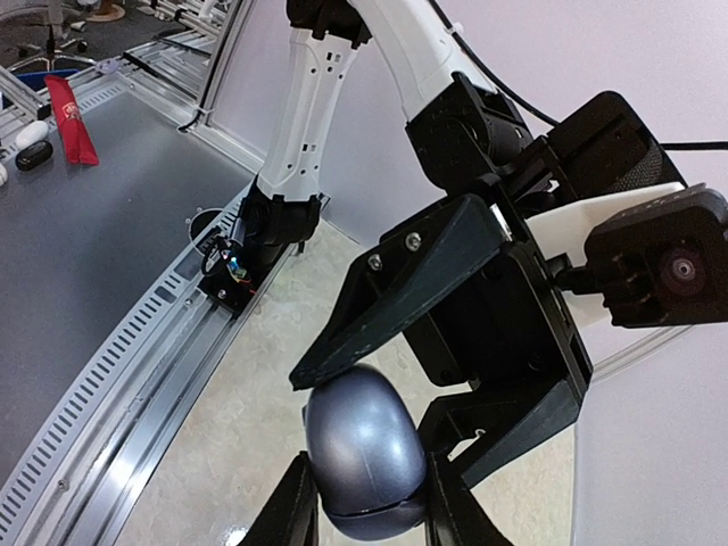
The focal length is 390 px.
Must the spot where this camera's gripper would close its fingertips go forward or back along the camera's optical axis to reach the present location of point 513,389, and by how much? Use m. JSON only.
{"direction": "forward", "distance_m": 0.044}

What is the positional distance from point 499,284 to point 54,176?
60.9 centimetres

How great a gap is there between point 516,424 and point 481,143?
0.527 ft

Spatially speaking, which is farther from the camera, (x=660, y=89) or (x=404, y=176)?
(x=404, y=176)

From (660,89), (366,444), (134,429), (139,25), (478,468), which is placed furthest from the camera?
(139,25)

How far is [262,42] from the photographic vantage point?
0.543m

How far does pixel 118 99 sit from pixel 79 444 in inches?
23.56

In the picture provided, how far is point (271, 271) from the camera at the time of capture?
1.830ft

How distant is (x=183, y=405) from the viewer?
15.41 inches

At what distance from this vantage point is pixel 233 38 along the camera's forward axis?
0.536m

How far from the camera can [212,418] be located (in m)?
0.402

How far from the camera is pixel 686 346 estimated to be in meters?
0.607

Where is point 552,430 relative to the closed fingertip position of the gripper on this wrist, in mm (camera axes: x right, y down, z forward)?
(66, 4, 27)

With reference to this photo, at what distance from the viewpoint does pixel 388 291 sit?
11.0cm

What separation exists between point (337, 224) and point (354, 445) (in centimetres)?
67.7

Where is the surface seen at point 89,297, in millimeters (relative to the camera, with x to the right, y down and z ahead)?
(-337, 32, 391)

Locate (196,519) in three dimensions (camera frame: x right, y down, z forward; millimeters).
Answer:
(-179, 262, 326)

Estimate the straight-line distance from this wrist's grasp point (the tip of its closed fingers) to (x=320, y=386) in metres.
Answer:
0.027

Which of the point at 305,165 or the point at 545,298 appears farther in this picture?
the point at 305,165

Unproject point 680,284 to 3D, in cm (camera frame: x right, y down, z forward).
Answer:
(8.6, 0.4, 8.2)

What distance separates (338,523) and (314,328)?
1.570 feet

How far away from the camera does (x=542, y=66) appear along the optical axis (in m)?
0.452

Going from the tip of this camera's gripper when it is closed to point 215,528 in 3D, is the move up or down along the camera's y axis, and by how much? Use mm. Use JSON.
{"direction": "down", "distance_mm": 222}

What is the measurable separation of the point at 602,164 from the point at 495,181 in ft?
0.236

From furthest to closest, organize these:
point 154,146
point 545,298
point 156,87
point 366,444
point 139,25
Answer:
point 139,25 → point 156,87 → point 154,146 → point 545,298 → point 366,444

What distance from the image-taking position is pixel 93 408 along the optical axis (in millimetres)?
331
